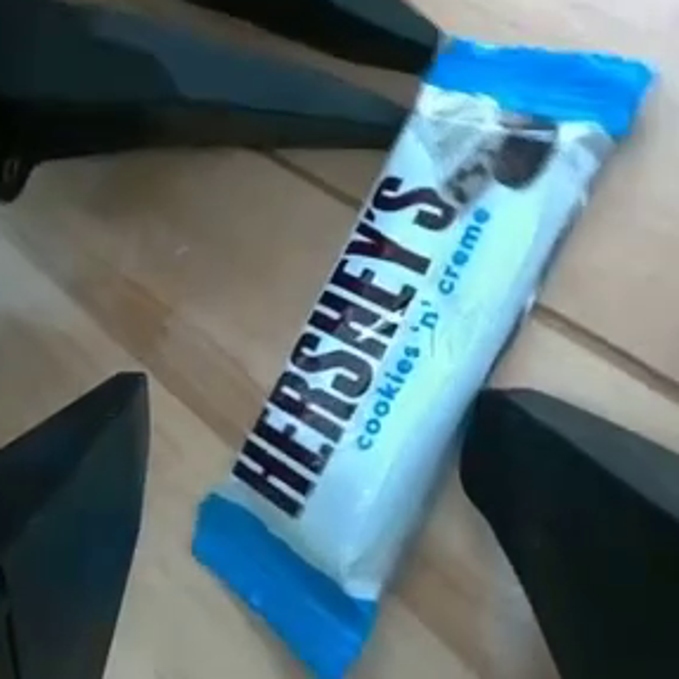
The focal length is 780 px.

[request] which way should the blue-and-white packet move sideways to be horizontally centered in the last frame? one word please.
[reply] left
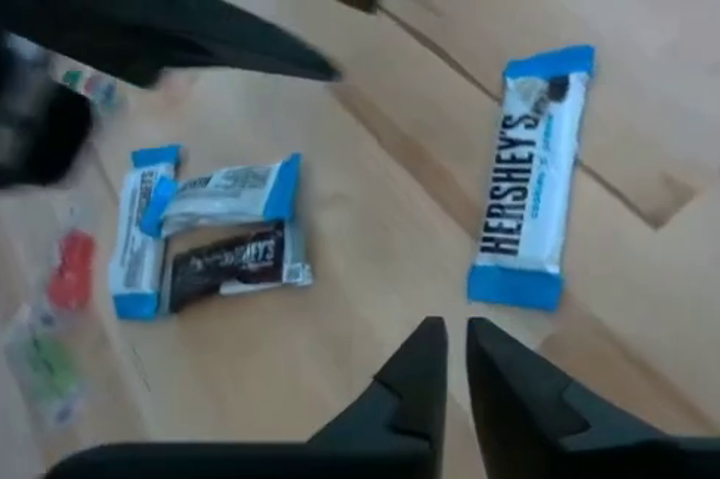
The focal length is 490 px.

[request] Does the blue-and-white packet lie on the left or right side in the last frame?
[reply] right
